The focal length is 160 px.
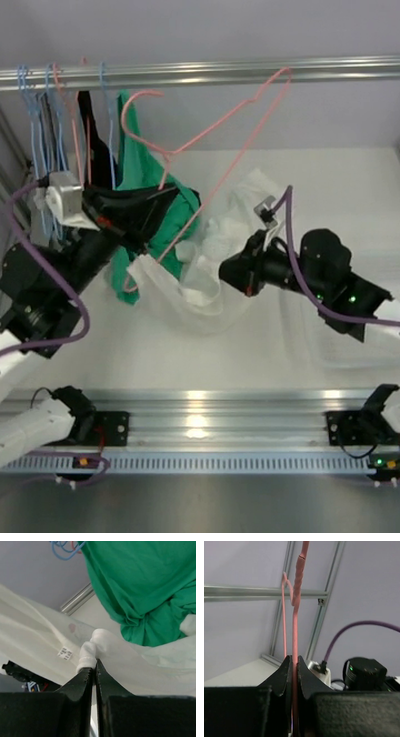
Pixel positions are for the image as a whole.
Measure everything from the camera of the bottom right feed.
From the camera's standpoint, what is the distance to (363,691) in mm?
34

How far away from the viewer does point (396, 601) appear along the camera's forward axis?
0.657 metres

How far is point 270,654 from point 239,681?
1.122ft

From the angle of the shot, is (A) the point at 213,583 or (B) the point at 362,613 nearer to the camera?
(A) the point at 213,583

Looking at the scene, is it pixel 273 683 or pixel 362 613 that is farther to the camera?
pixel 362 613

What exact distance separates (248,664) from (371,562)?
0.820m

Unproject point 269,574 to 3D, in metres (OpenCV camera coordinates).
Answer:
(-0.166, -0.330, 0.803)

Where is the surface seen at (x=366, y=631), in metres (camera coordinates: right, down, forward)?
(0.295, -0.033, 0.750)

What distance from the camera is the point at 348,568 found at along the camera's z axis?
2.366 ft

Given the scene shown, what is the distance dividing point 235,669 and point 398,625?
829 mm

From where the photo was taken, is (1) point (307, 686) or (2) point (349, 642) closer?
(1) point (307, 686)

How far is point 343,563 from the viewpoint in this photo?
0.727 meters

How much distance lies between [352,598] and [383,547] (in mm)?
221

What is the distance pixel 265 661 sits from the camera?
1018 mm

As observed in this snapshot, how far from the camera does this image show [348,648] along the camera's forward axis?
0.812m

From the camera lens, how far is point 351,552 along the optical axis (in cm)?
70.1

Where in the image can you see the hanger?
[295,635]

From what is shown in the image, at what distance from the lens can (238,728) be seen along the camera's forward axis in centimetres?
2.8
